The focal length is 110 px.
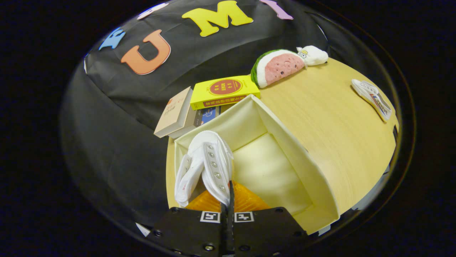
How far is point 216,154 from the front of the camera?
14.3 centimetres

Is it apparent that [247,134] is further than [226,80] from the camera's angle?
No

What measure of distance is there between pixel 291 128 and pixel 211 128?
0.746 feet

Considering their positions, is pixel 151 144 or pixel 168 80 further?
pixel 151 144

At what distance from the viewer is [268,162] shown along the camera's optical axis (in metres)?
0.27

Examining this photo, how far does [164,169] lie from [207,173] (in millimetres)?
856

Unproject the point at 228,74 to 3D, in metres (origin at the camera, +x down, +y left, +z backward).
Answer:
(-0.386, 0.022, -0.621)

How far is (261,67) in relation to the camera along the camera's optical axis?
0.37 m

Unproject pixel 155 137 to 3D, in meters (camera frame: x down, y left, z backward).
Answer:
(0.069, 0.605, -0.769)

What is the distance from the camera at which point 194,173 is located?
11.4 cm

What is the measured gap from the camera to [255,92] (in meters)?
0.38

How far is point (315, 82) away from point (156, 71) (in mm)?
836

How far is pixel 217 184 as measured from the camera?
0.11m

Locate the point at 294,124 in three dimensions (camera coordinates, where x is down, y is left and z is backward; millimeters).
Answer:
(-19, -186, -301)

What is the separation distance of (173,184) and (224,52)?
79.6 centimetres

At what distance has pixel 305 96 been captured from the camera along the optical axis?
33.5 centimetres

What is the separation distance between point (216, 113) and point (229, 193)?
0.35 m

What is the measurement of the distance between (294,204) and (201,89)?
21.28 inches

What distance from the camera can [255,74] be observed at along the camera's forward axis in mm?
400

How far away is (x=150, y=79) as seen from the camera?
0.50 meters

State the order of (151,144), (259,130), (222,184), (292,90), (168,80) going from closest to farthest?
(222,184)
(259,130)
(292,90)
(168,80)
(151,144)

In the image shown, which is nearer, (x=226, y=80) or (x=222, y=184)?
(x=222, y=184)

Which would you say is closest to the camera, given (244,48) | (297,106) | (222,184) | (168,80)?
(222,184)
